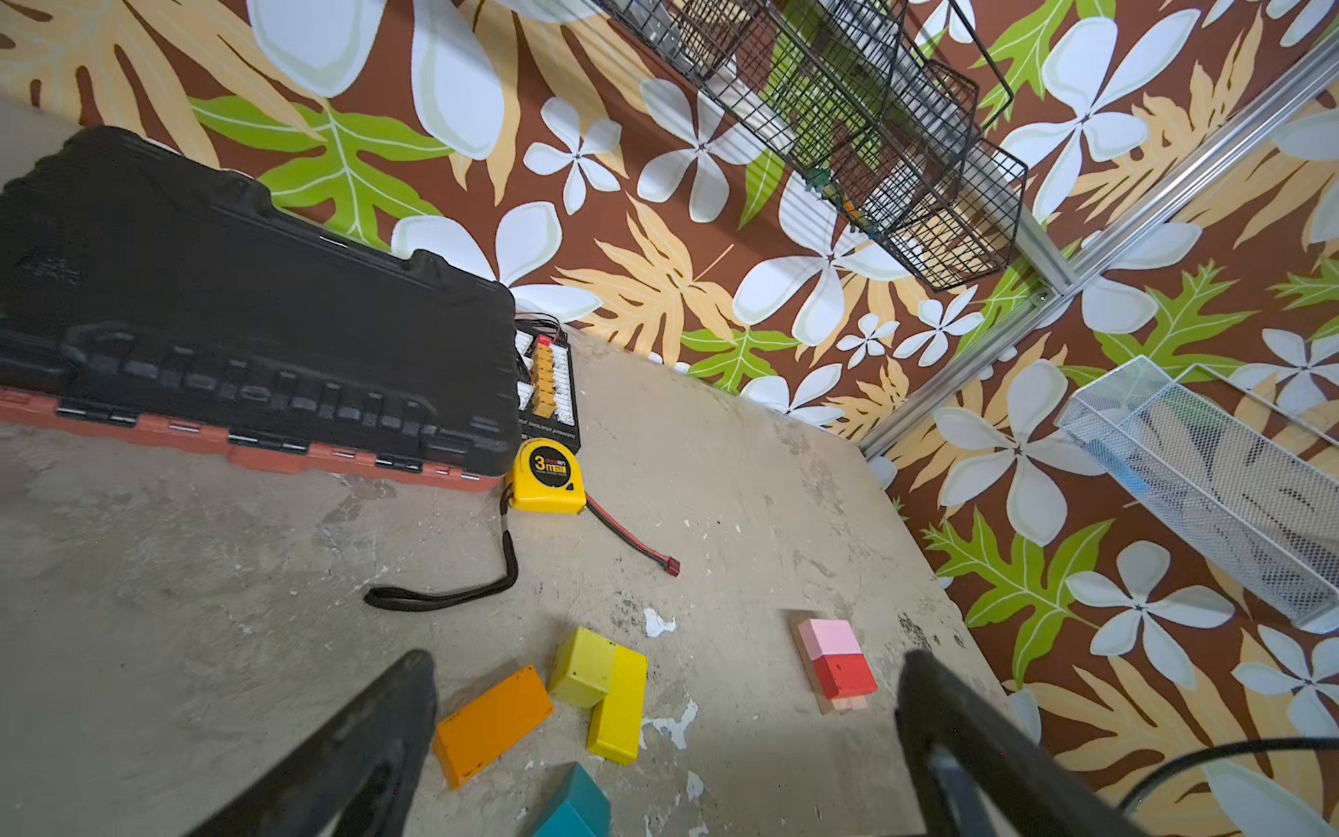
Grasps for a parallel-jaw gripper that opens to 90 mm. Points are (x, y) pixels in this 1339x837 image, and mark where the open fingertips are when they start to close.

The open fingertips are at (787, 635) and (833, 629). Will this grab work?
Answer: Yes

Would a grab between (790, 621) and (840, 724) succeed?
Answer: Yes

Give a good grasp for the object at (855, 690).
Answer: [[793, 621], [861, 718]]

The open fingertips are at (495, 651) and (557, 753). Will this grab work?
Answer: Yes

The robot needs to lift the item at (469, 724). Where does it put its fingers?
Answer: [[472, 679], [513, 774]]

